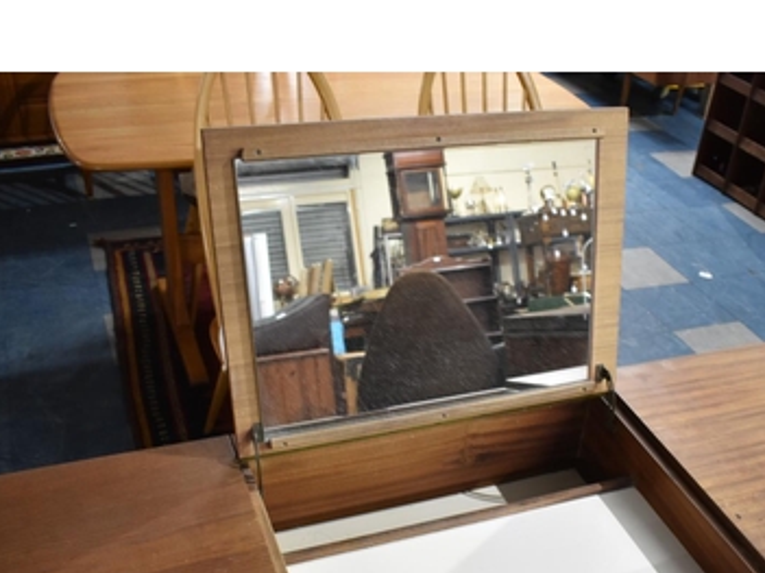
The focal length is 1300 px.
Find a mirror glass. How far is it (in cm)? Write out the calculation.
Position in the image: (415, 275)
Endpoints: (249, 306), (589, 245)
Size in the image = √((589 − 249)² + (306 − 245)²) = 345 px
True size ≈ 46.3 cm
Distance from the camera = focal length × true size ÷ size in the image = 1300 × 46.3 ÷ 345 = 174.5 cm
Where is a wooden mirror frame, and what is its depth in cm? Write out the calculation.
Position in the image: (404, 140)
Endpoints: (216, 266), (622, 184)
Size in the image = √((622 − 216)² + (266 − 184)²) = 414 px
True size ≈ 53.1 cm
Distance from the camera = focal length × true size ÷ size in the image = 1300 × 53.1 ÷ 414 = 166.7 cm
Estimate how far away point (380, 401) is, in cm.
177.1
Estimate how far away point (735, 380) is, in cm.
197.8
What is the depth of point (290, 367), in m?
1.695
